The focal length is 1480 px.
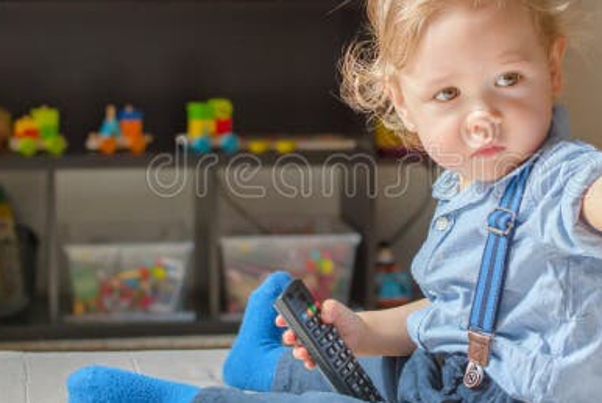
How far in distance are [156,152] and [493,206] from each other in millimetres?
1892

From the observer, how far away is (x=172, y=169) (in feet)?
11.3

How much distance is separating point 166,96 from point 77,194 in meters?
0.31

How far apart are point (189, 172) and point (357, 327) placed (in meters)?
1.86

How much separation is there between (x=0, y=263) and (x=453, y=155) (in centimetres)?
200

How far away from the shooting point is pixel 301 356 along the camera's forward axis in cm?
153

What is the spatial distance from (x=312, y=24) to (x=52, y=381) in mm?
1971

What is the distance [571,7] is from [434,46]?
18 centimetres

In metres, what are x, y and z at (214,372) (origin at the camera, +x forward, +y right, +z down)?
(1.71, -0.10, 0.20)

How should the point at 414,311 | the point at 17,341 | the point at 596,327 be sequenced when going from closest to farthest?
1. the point at 596,327
2. the point at 414,311
3. the point at 17,341

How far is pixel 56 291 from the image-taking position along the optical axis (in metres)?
3.22

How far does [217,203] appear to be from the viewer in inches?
132

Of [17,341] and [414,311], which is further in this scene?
[17,341]

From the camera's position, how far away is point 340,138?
328 cm

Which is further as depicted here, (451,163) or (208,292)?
(208,292)

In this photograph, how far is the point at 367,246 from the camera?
323 centimetres

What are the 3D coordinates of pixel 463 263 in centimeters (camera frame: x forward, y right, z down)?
(149, 16, 6)

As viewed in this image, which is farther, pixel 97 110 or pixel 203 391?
pixel 97 110

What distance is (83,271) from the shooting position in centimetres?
324

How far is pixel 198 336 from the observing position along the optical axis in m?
3.23

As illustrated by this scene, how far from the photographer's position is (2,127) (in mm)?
3230

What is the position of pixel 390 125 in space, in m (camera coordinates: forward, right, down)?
(1.70, 0.10, -0.09)

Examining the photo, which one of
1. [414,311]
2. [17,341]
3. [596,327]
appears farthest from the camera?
[17,341]
